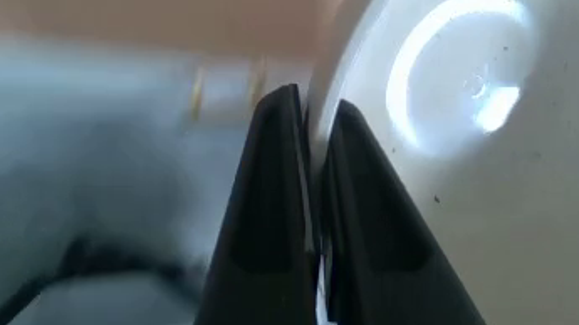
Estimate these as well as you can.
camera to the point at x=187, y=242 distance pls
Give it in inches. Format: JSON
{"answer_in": 41.0}
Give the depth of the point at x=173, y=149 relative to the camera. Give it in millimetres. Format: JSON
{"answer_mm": 977}
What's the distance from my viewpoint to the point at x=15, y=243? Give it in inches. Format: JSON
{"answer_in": 34.2}
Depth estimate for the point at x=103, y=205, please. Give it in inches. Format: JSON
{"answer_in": 36.9}
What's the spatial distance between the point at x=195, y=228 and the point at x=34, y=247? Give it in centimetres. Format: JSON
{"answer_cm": 28.8}
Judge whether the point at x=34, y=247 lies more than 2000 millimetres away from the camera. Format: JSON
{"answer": false}
